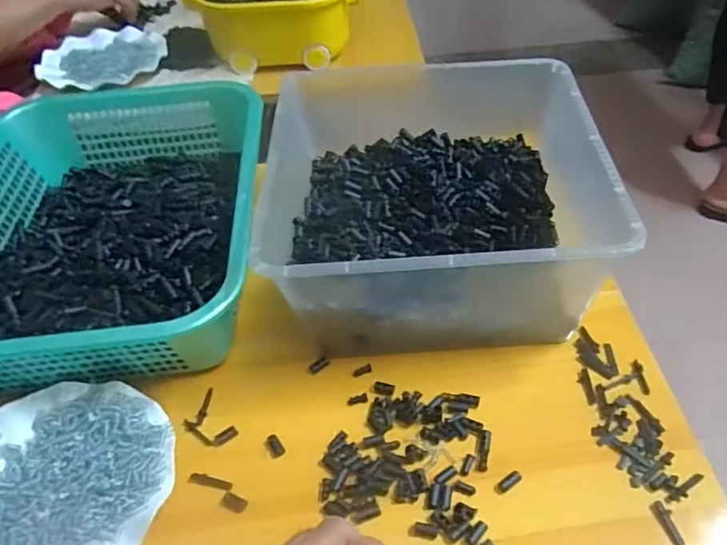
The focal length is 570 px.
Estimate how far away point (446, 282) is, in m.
0.49
